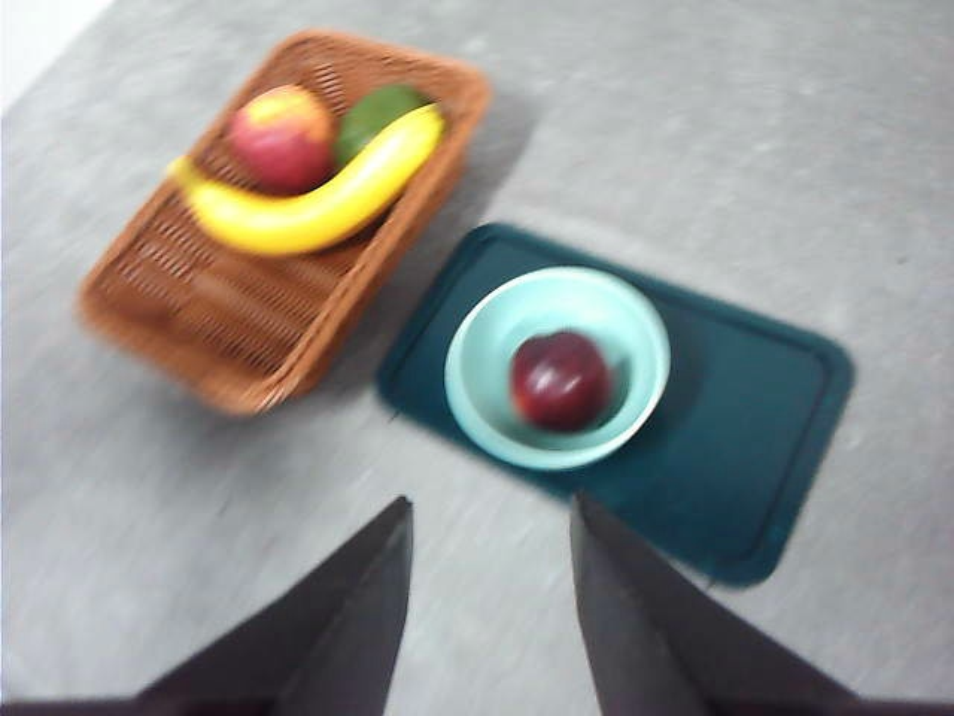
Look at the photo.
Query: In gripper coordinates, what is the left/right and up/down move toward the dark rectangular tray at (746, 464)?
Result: right by 0.145 m; down by 0.123 m
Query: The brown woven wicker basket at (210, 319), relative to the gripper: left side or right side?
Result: left
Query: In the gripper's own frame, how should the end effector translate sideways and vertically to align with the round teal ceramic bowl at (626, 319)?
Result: right by 0.079 m; down by 0.049 m
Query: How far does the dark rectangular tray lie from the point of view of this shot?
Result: around 0.381 m
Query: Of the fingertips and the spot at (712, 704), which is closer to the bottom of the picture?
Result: the spot at (712, 704)
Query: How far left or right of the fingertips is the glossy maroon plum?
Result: right by 0.040 m
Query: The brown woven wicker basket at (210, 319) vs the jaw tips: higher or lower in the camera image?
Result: higher
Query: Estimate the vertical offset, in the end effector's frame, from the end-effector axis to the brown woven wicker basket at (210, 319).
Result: down by 0.081 m
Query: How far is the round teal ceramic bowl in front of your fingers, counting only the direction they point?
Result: around 0.265 m
